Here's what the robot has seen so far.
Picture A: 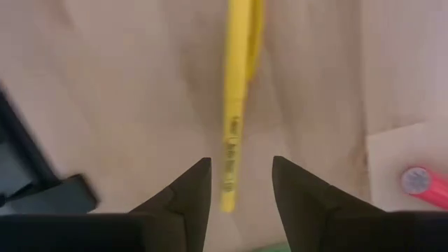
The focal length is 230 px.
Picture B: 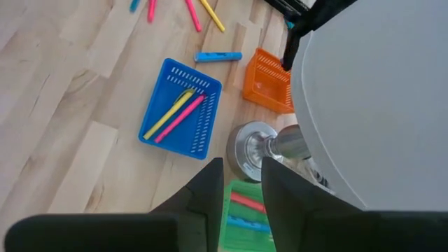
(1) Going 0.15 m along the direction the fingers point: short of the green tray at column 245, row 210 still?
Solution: yes
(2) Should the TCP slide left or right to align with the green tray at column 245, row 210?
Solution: right
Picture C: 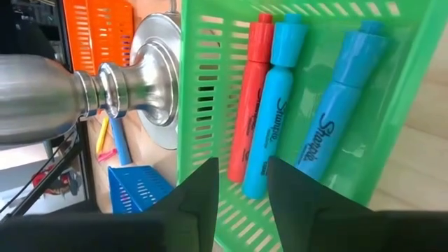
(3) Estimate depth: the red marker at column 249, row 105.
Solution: 0.154 m
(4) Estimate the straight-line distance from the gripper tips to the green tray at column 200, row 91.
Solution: 0.065 m
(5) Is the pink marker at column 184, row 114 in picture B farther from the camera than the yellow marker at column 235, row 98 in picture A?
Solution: yes
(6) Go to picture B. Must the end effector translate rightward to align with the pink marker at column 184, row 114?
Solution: no
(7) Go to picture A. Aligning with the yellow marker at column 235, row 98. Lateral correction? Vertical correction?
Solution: left 0.003 m and up 0.028 m
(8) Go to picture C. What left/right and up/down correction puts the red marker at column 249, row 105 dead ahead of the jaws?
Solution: right 0.008 m and up 0.016 m
